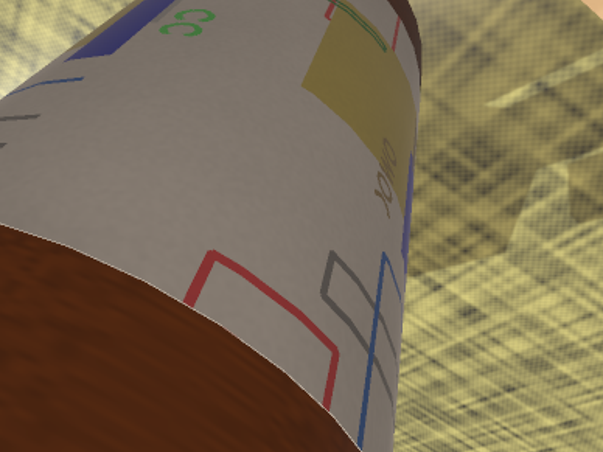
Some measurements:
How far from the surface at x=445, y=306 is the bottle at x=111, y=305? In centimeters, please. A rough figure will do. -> 15
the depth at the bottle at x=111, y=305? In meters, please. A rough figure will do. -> 0.03
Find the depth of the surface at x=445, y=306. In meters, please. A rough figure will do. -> 0.17
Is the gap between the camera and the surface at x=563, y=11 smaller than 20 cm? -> yep
